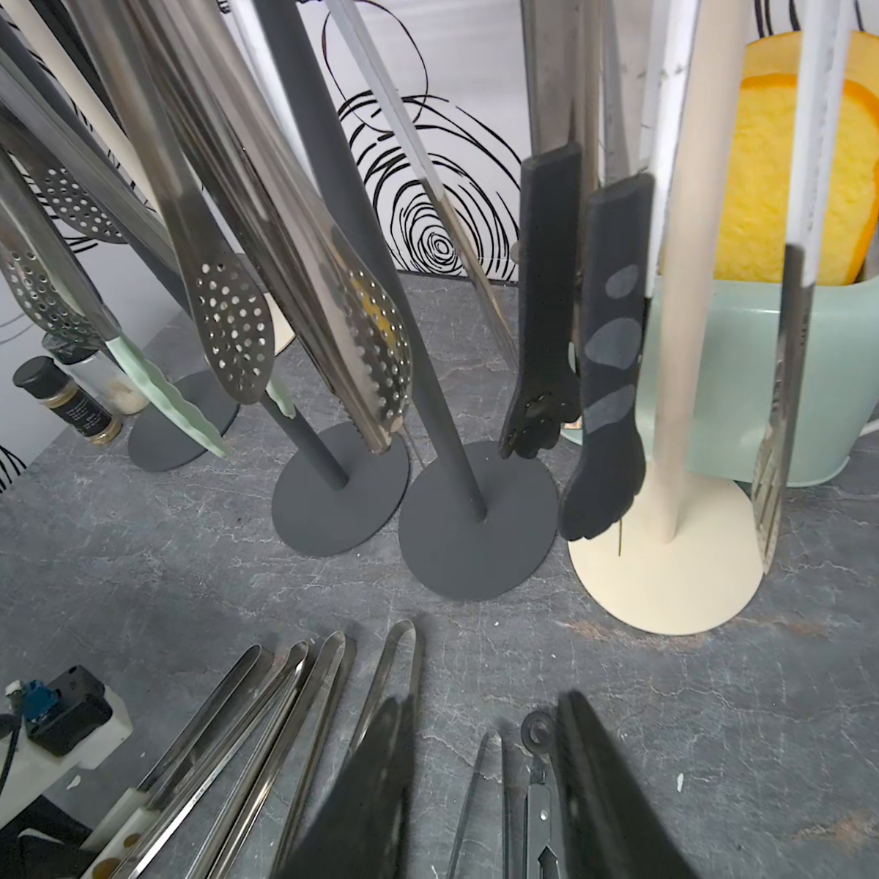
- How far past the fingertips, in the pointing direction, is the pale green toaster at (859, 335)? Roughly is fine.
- 19 cm.
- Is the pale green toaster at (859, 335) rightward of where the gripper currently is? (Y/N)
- Y.
